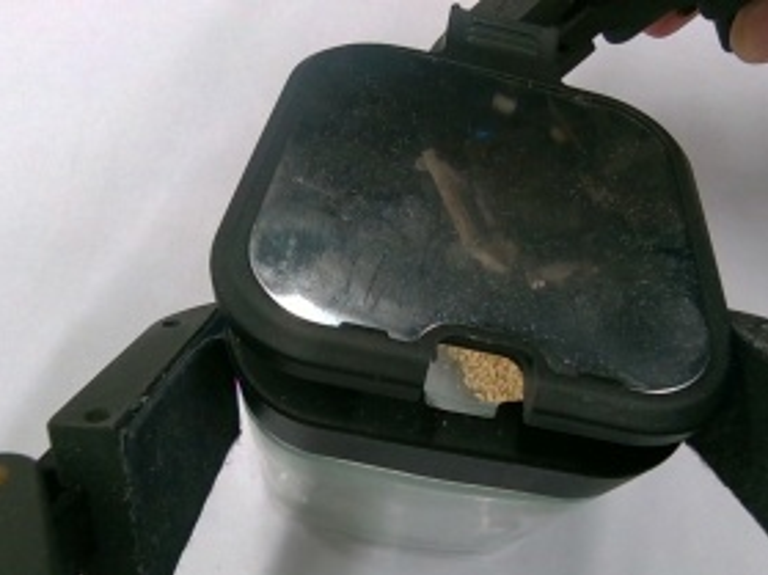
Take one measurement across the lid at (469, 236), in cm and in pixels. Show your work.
Physical size ~ 6.7 cm
Endpoints: (237, 190), (720, 287)
Apparent size = sqrt((720 - 237)**2 + (287 - 190)**2) = 493 px
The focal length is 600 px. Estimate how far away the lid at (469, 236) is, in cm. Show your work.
Distance from the camera = focal length * physical size / apparent size = 600 * 6.7 / 493 = 8.2 cm
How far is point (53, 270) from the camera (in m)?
0.180
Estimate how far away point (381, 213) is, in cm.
8.0
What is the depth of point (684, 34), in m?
0.278
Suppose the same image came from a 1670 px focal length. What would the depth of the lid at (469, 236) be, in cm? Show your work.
Distance from the camera = focal length * physical size / apparent size = 1670 * 6.7 / 493 = 22.7 cm
